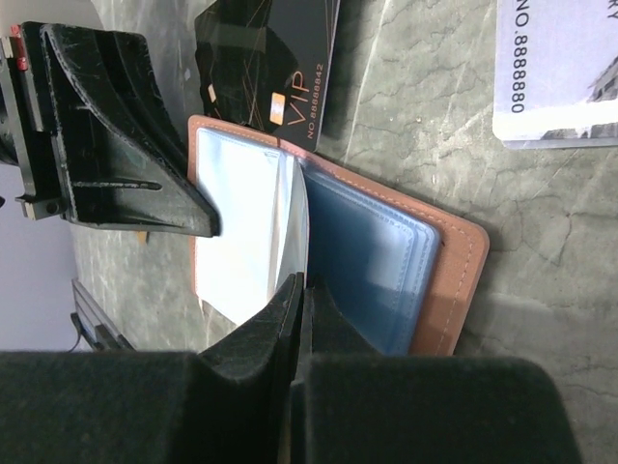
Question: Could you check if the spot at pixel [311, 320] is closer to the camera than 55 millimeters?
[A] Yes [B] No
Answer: [B]

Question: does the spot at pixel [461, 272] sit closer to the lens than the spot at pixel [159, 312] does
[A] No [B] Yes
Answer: [B]

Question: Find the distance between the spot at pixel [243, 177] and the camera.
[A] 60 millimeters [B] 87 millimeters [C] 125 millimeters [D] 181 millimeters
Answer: [D]

